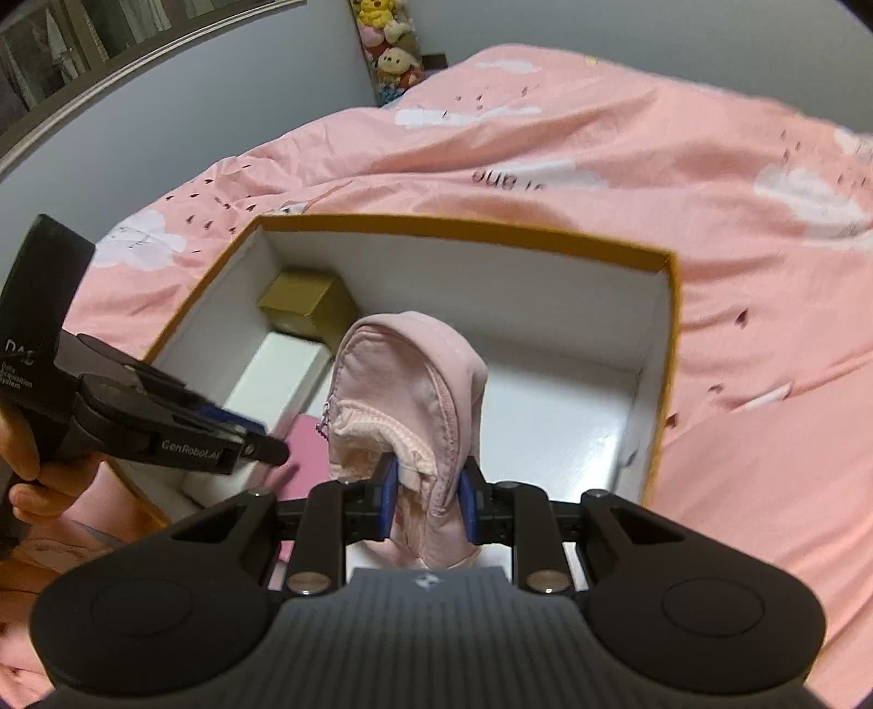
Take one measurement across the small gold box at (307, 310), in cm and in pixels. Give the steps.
Real size: about 5.3 cm
Edge pixels: (297, 335), (324, 273)
Apparent size = sqrt((324 - 297)^2 + (335 - 273)^2) = 68 px
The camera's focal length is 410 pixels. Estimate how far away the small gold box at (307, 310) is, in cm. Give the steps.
Depth = focal length * real size / apparent size = 410 * 5.3 / 68 = 32.0 cm
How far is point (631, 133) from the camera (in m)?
0.361
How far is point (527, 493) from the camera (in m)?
0.095
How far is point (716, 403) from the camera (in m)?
0.230
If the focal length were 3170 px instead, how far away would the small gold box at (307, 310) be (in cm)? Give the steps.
Depth = focal length * real size / apparent size = 3170 * 5.3 / 68 = 247.1 cm
